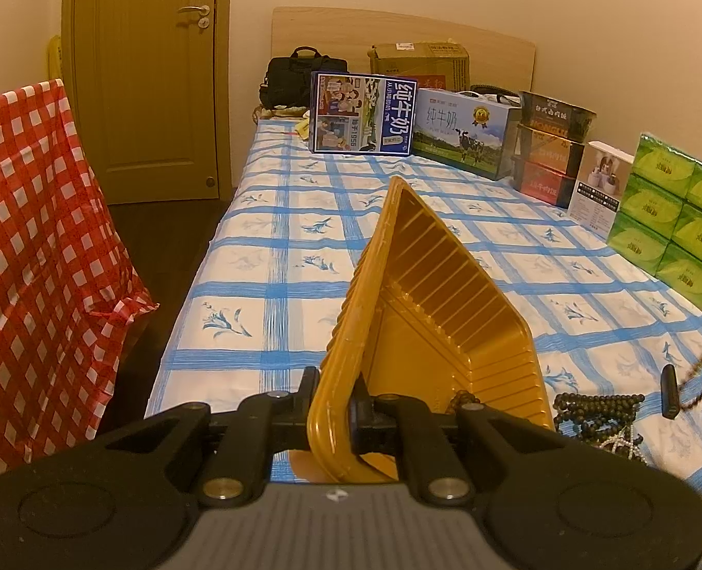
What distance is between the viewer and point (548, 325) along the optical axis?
1.398 feet

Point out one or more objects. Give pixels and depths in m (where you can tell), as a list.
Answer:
- white pearl strand [621, 443]
- yellow tray [450, 320]: 0.362 m
- bed [296, 247]: 0.525 m

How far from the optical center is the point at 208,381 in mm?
309

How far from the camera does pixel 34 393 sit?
0.408m

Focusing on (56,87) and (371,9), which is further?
(371,9)

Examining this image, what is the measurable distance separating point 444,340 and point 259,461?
308 millimetres

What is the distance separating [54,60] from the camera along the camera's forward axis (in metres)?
1.262

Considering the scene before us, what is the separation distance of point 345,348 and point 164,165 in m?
2.002

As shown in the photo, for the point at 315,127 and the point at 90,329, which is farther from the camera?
the point at 315,127

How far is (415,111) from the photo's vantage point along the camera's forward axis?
39.82 inches

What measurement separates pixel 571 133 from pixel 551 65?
1.206m

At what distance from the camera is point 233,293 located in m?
0.422

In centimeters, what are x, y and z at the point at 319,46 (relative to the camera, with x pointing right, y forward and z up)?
(-13.3, 151.2, 109.1)

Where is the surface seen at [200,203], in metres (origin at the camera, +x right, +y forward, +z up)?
(-0.776, 1.857, 0.424)

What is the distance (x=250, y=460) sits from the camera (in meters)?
0.065

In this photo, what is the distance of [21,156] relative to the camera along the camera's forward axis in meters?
0.413

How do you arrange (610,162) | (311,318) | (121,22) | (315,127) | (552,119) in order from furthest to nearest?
(121,22) > (315,127) > (552,119) > (610,162) > (311,318)

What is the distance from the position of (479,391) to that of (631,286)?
0.422 m
